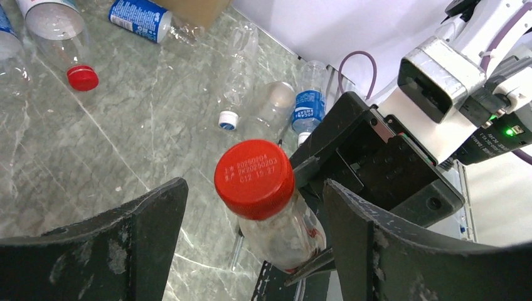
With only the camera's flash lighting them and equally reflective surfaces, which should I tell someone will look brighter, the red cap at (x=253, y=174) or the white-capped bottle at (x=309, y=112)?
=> The red cap.
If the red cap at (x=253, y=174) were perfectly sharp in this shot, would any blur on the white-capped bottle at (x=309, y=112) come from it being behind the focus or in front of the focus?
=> Behind the focus.
